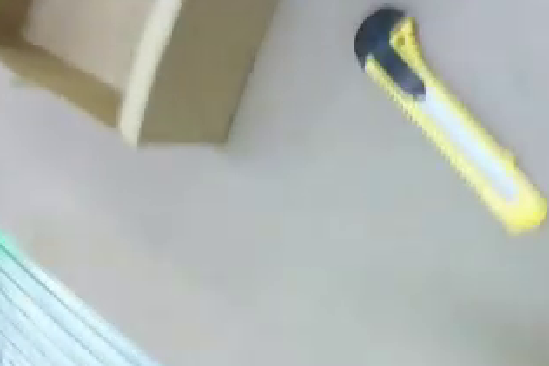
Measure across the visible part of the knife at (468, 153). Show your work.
Real size: about 14.5 cm
Opposite edges: (367, 15), (525, 231)
Size in pixels = sqrt((525 - 367)^2 + (231 - 15)^2) = 268 px
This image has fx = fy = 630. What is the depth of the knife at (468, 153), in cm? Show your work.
Depth = focal length * real size / size in pixels = 630 * 14.5 / 268 = 34.1 cm
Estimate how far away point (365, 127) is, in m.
0.354
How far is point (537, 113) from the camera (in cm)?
31.1
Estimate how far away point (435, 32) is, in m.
0.329
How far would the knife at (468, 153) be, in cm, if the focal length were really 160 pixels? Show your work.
Depth = focal length * real size / size in pixels = 160 * 14.5 / 268 = 8.7 cm
